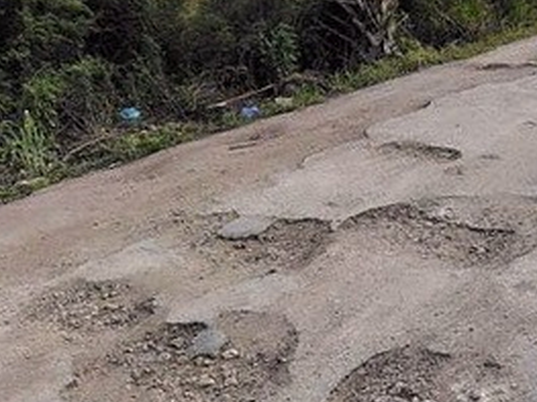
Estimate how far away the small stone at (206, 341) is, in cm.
273.5
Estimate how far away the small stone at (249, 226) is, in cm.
378.9
